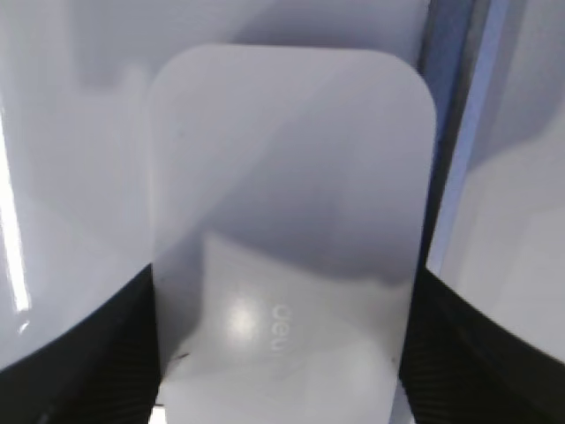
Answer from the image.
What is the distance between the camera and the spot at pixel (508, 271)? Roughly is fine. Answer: 15 centimeters.
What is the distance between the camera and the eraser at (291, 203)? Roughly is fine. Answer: 10 centimeters.
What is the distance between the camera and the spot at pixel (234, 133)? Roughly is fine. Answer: 10 centimeters.
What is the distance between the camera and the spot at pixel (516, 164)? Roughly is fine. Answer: 13 centimeters.
